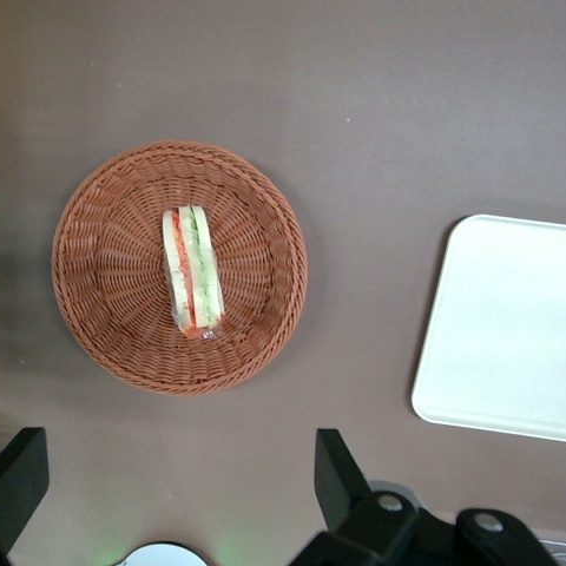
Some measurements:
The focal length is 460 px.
if the round reddish-brown basket located at [110, 276] stays where it is, does the gripper have to go left to line up with it? Write 1 for yes and 0 for no. -> 1
In the wrist camera's frame, what's the left/right, up/down and forward/back translation from the sandwich located at [188, 248] to the round reddish-brown basket located at [110, 276]? Report lengths in m. -> left 0.103 m, then down 0.028 m, then forward 0.080 m
